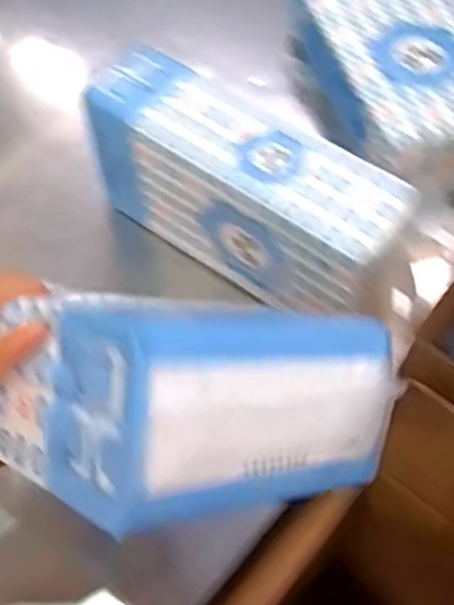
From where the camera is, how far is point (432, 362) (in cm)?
52.4

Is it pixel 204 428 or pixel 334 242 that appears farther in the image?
pixel 334 242

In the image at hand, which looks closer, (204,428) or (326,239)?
(204,428)

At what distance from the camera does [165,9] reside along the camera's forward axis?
4.664 feet

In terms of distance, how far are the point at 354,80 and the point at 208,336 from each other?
1.737 ft

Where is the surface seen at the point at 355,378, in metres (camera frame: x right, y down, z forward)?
(0.063, 0.037, 0.358)

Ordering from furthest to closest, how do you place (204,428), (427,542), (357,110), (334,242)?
(357,110) > (427,542) > (334,242) > (204,428)

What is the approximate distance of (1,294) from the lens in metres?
0.385

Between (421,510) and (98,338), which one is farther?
(421,510)

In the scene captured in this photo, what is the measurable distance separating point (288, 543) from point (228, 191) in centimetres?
29.0

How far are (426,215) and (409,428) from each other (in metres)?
0.226

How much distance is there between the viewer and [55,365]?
34.0cm

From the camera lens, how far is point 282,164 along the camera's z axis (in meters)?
0.616

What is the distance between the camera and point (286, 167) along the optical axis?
61.4cm

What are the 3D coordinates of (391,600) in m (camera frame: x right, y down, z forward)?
(0.143, 0.258, 0.647)

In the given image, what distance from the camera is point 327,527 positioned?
1.931 feet

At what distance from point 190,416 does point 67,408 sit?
0.206 ft

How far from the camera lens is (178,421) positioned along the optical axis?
29.8 cm

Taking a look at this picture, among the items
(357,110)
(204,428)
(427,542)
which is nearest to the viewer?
(204,428)

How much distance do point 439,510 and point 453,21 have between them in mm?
527

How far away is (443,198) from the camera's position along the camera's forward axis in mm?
746

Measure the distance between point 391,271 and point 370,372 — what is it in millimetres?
317

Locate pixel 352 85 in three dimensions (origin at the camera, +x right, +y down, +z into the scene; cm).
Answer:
(13.3, -22.9, 76.1)
